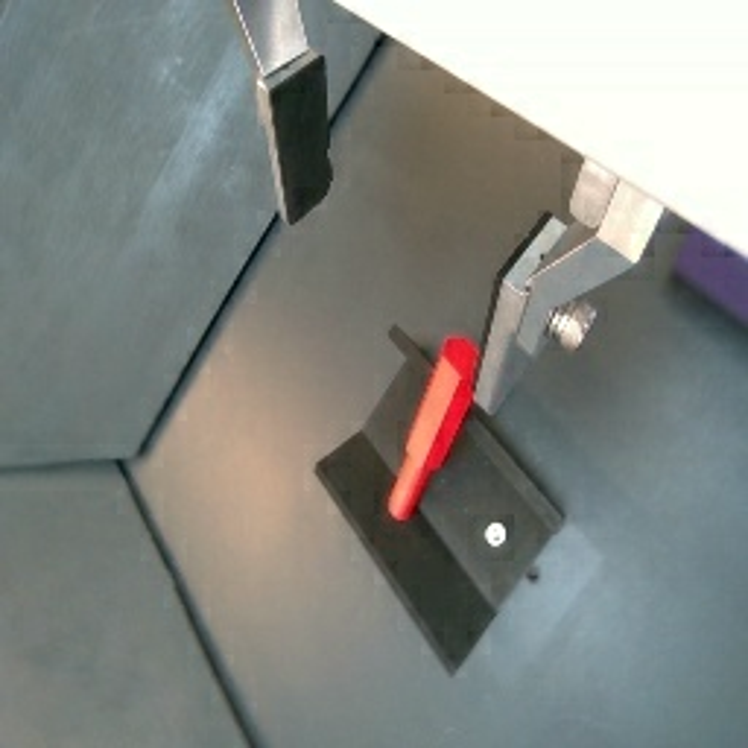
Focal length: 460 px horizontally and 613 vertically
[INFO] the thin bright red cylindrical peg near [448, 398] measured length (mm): 98
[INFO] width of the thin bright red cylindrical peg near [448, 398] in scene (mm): 20
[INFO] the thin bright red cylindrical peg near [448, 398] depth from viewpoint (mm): 217
